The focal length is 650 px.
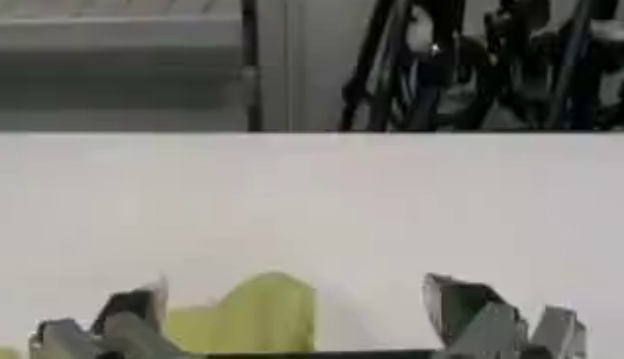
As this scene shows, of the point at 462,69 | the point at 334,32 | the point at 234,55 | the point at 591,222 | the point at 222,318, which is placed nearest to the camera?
the point at 222,318

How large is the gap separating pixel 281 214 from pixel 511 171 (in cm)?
12.9

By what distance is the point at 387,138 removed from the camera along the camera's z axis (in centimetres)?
39.1

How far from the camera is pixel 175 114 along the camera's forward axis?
4.009 ft

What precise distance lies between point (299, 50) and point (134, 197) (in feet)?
3.35

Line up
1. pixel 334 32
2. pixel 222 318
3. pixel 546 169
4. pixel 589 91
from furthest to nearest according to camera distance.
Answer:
pixel 334 32 → pixel 589 91 → pixel 546 169 → pixel 222 318

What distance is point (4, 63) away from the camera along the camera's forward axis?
3.908ft

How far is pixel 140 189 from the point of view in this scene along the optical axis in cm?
34.5

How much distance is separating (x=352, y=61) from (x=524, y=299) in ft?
3.61

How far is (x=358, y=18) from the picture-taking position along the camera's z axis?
50.63 inches

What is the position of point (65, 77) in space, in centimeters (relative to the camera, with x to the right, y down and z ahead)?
(-46.4, -19.1, 119.7)

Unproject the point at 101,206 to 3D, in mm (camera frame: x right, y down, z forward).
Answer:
(-108, 14, 329)

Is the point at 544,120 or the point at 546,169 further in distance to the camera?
the point at 544,120

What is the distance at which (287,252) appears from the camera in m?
0.29

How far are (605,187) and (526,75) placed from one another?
70.3 cm

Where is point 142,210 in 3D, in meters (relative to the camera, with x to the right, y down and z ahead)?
(-0.086, 0.016, 0.325)

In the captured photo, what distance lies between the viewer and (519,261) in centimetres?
28.9

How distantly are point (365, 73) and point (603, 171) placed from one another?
84.7 centimetres

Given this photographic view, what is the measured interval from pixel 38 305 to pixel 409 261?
0.520 feet

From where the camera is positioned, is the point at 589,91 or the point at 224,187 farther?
the point at 589,91

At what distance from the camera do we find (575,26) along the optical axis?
91.5cm

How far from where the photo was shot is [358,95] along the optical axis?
3.984 feet

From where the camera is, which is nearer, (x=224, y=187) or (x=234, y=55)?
(x=224, y=187)
